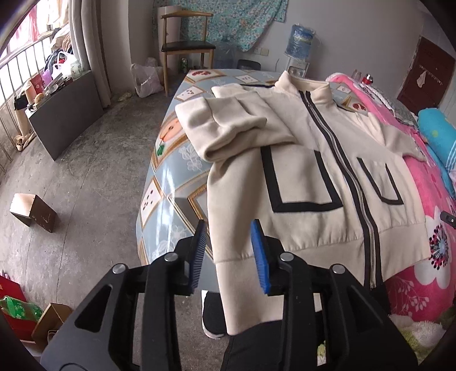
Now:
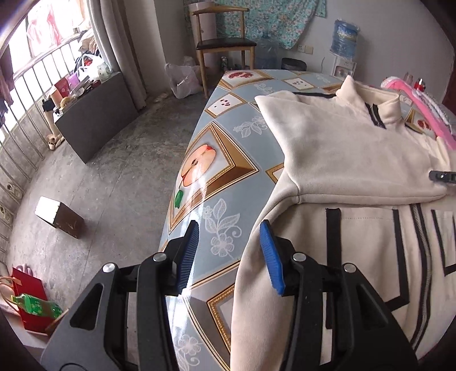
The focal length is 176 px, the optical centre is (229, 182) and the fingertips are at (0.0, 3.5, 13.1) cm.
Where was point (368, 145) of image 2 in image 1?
[297, 119]
